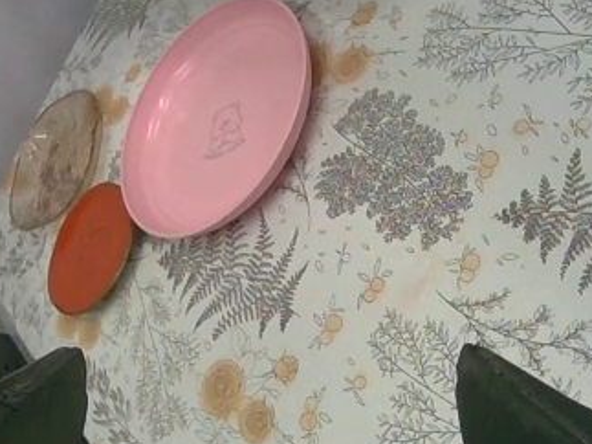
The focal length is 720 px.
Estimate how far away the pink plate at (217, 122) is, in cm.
53.6
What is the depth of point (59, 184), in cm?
71.9
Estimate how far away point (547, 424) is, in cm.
9.9
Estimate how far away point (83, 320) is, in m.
0.625
